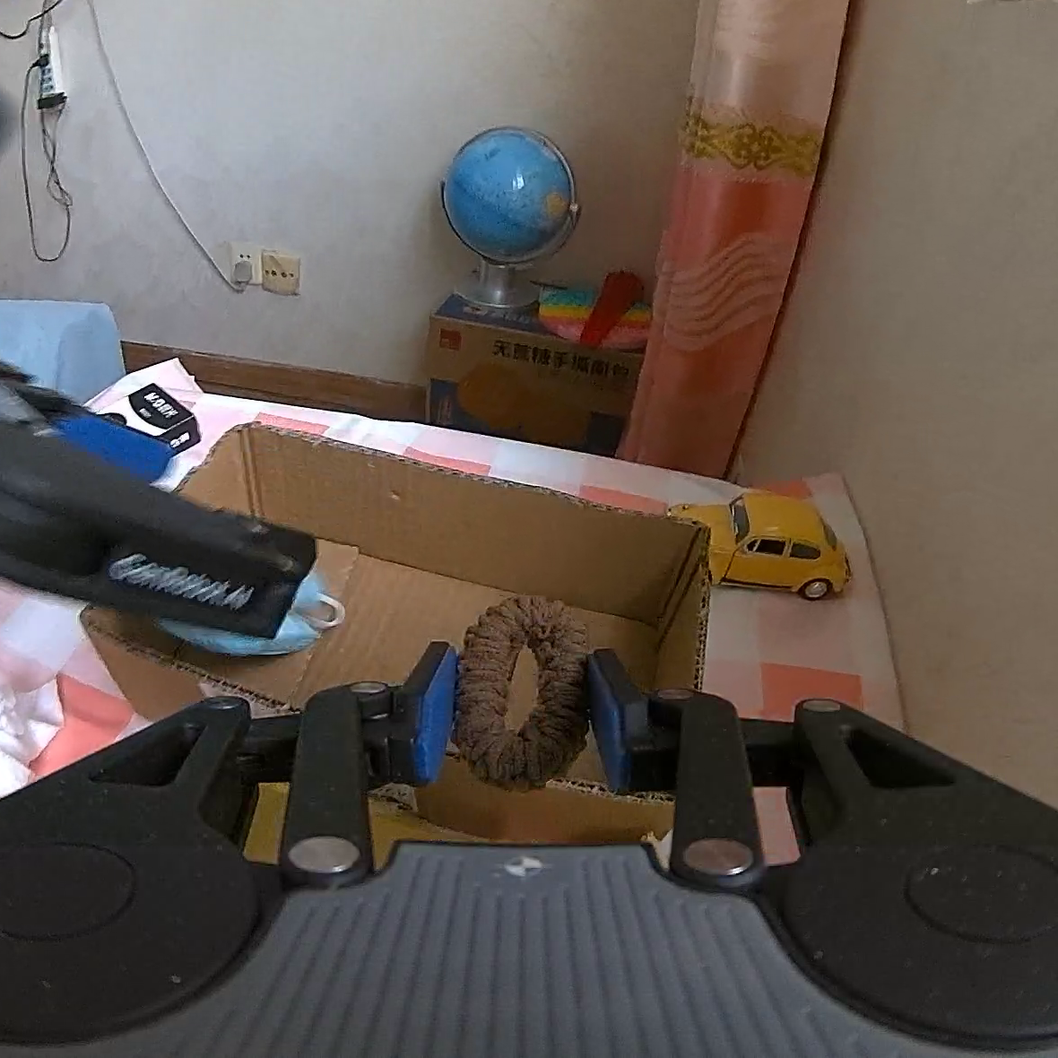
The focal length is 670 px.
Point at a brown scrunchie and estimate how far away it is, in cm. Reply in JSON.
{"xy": [528, 756], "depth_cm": 13.2}
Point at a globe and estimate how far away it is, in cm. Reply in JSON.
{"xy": [508, 189], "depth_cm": 88.1}
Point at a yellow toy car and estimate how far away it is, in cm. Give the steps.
Pixel: (772, 542)
Endpoints: (752, 585), (768, 492)
Span in the image = sqrt((768 - 752)^2 + (585 - 492)^2) = 94 px
Actual span ≈ 5.2 cm
Distance = focal length * actual span / span in the image = 670 * 5.2 / 94 = 37.1 cm
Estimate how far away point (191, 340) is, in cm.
138.0
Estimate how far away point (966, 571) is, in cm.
27.3
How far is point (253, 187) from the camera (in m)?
1.127
